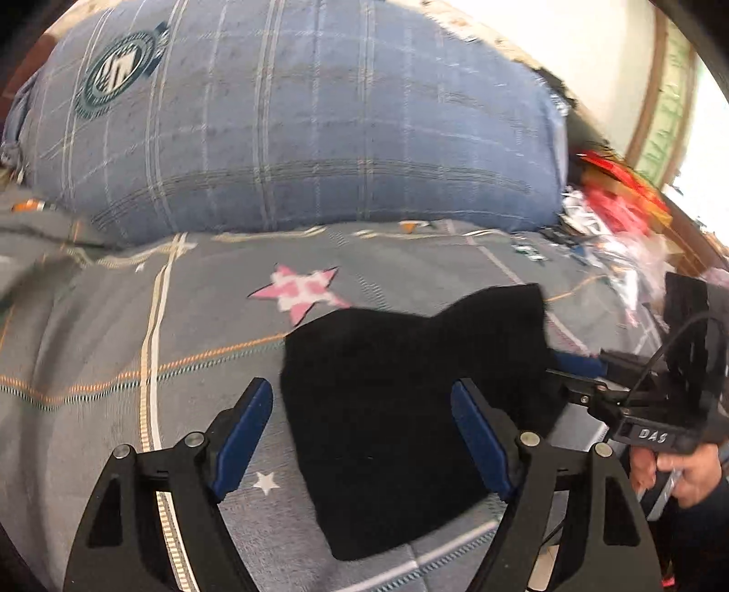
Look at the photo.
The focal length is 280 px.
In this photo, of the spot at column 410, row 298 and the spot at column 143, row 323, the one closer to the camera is the spot at column 143, row 323.
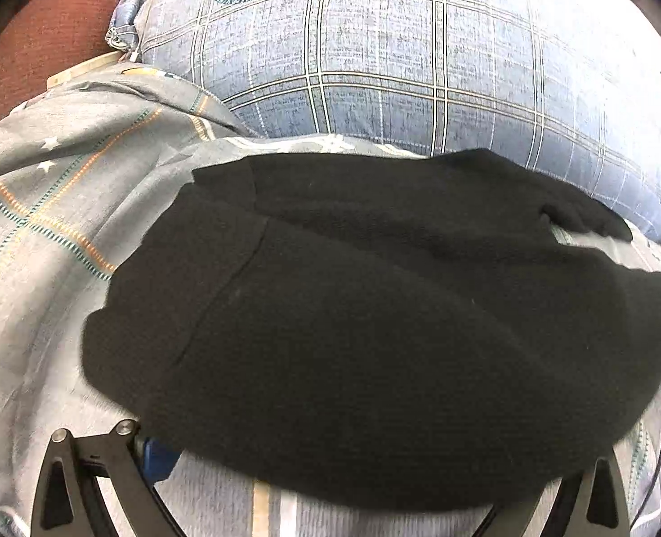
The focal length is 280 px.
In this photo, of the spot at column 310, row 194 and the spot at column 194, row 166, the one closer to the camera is the spot at column 310, row 194.
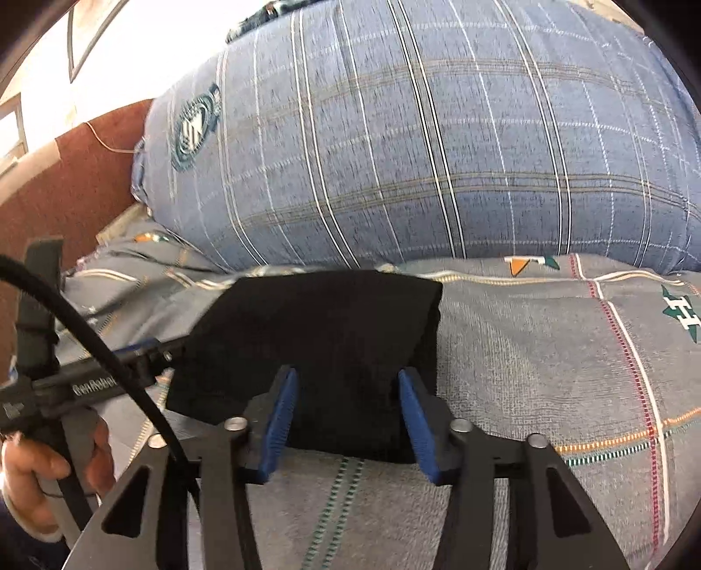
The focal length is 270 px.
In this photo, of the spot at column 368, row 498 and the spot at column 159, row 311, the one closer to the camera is the spot at column 368, row 498.
